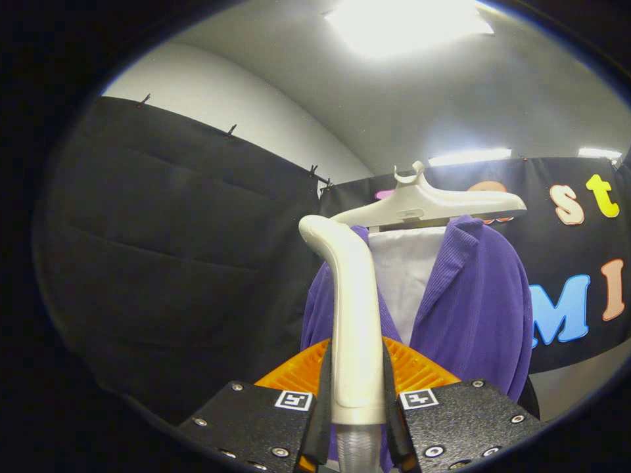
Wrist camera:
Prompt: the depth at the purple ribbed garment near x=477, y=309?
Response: ~18.3 centimetres

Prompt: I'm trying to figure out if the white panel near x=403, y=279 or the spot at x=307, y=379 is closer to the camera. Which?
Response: the spot at x=307, y=379

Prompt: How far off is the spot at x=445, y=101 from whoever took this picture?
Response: ~160.3 centimetres

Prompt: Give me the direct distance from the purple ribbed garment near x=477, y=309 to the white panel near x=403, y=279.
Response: ~11.5 centimetres

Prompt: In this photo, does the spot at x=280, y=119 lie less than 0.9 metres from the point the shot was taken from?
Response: no

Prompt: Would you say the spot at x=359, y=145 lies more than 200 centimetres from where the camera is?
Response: yes

